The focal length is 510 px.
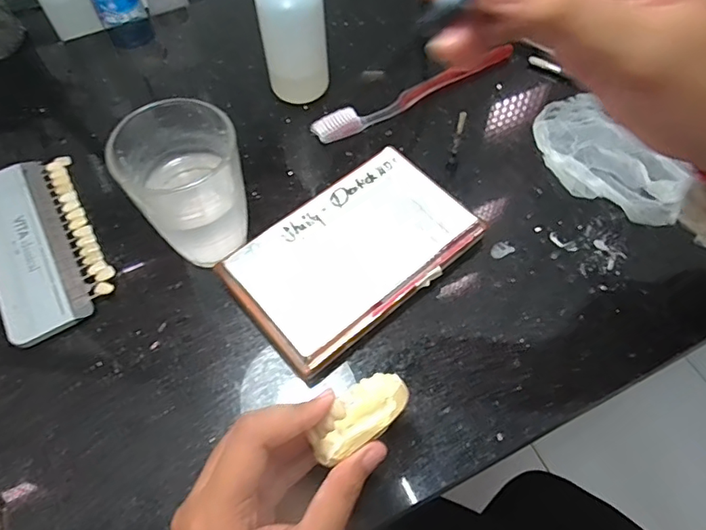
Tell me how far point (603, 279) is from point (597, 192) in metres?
0.07

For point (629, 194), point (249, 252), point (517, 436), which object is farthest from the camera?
point (629, 194)

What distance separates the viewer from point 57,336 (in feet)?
1.04

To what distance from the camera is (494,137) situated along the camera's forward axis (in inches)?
15.46

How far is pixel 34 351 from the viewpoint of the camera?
0.31m

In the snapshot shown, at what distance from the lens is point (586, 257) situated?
0.34 metres

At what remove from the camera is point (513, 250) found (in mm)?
345

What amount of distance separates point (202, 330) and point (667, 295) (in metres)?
0.29

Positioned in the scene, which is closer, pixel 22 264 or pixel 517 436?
pixel 517 436

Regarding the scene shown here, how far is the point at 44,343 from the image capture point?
1.032 ft

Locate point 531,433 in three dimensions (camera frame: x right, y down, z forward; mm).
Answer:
(100, 94, 287)

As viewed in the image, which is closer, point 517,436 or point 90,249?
point 517,436

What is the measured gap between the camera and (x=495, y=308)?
0.33m

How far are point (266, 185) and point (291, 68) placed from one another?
0.10 m

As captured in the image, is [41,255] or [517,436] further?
[41,255]

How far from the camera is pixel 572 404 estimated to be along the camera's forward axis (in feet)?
0.97

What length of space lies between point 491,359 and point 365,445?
0.364 feet

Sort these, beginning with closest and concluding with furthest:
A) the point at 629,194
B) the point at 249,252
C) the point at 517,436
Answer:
the point at 517,436 → the point at 249,252 → the point at 629,194

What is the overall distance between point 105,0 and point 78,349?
32.7 cm

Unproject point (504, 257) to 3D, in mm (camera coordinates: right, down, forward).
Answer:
(101, -5, 343)

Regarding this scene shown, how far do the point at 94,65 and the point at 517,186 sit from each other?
42.1cm

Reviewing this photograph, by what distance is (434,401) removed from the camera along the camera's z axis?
0.971ft

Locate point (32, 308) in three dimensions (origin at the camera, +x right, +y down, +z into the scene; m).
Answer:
(-0.200, 0.027, 0.320)
